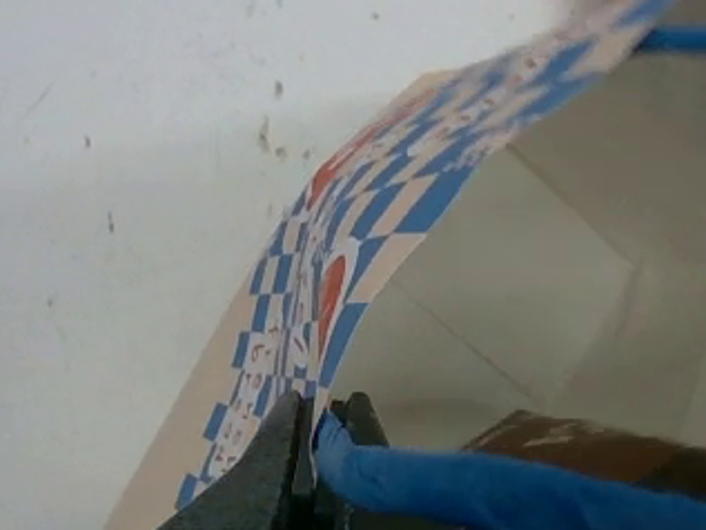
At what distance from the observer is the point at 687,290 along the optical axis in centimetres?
37.7

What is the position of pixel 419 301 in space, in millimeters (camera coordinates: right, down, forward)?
(31, 17, 396)

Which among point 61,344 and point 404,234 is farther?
point 61,344

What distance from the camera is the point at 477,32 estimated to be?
0.496 meters

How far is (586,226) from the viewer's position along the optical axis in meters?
0.396

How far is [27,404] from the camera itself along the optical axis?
0.433 m

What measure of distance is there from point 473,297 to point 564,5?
0.675 ft

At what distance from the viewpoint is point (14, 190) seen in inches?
18.28

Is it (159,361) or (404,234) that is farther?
(159,361)

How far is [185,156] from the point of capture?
1.548ft

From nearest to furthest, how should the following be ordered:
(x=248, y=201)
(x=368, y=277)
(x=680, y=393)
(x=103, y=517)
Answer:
(x=368, y=277)
(x=680, y=393)
(x=103, y=517)
(x=248, y=201)

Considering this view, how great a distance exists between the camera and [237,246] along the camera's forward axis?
1.502 ft

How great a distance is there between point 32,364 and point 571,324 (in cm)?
26.6

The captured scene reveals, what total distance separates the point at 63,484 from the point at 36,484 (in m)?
0.013

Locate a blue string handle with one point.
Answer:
(644,526)

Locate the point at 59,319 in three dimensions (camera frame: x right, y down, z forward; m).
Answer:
(-0.150, 0.028, 0.445)

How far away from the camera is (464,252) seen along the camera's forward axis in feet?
1.313

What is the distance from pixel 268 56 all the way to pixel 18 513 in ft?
0.894
